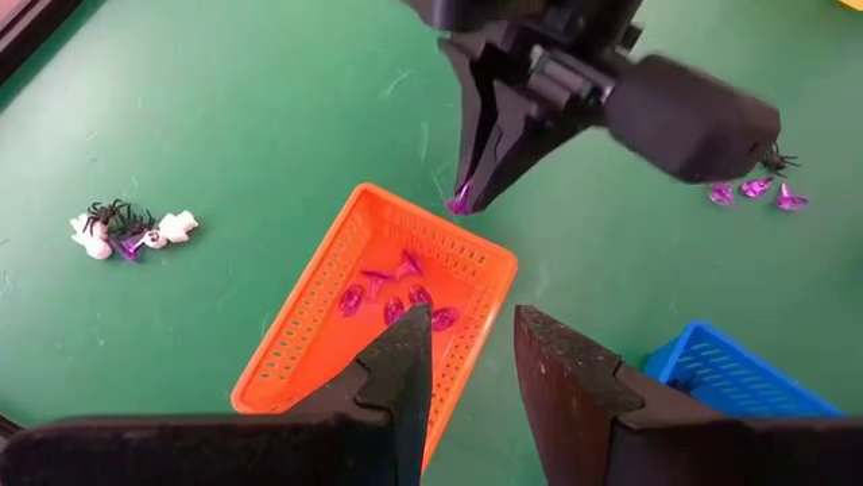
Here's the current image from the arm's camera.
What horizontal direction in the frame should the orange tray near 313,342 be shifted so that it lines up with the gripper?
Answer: Right
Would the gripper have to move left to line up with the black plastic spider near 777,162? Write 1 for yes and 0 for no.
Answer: 0
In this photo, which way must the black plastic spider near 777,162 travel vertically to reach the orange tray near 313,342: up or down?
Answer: Down
